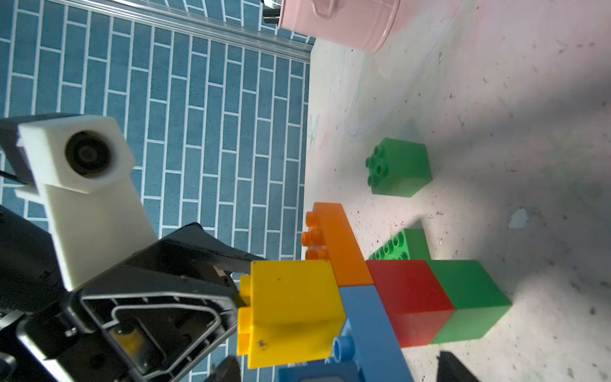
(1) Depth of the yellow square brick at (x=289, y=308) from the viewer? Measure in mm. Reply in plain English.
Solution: I'd estimate 105 millimetres.
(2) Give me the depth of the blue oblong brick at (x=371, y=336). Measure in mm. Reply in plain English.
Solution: It's roughly 96 millimetres from the lens.
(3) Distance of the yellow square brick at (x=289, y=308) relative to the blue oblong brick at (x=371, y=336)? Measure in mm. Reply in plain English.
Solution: 34 millimetres or so.
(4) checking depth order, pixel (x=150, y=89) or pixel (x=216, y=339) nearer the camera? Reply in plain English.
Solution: Pixel (x=216, y=339) is in front.
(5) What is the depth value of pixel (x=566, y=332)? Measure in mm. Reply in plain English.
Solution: It's about 101 millimetres away.
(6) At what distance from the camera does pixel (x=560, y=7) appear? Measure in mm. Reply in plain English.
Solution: I'd estimate 124 millimetres.
